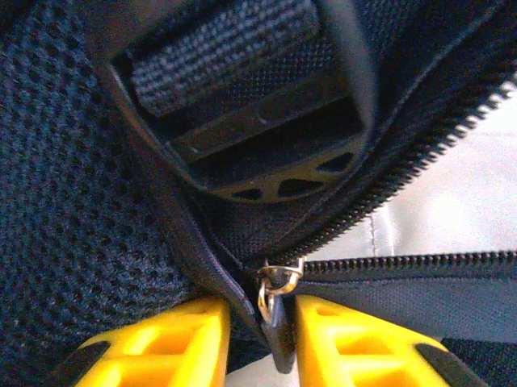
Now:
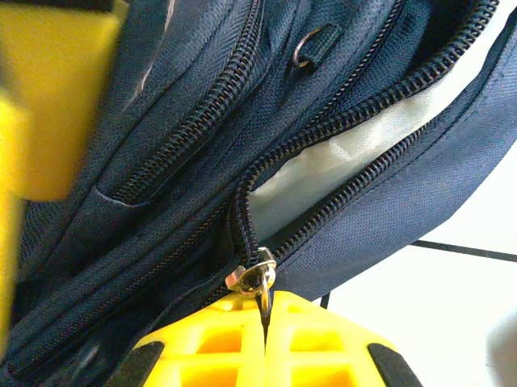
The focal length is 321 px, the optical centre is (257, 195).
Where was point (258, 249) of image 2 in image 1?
moved
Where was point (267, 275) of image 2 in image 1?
moved
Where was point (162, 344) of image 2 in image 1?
on the gripper
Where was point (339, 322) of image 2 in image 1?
on the gripper
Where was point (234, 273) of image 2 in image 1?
moved
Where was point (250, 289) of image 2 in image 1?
moved
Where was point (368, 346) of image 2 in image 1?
on the gripper
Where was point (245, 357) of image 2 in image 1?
on the gripper
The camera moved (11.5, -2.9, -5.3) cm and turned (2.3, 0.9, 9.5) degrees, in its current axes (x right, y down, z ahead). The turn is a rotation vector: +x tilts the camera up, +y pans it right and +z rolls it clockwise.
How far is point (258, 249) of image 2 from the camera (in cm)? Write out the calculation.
Same point in image 1: it moved, so can't triangulate
Estimated depth ≈ 8.2 cm
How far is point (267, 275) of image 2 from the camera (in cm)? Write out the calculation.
Same point in image 1: it moved, so can't triangulate
Estimated depth ≈ 8.1 cm
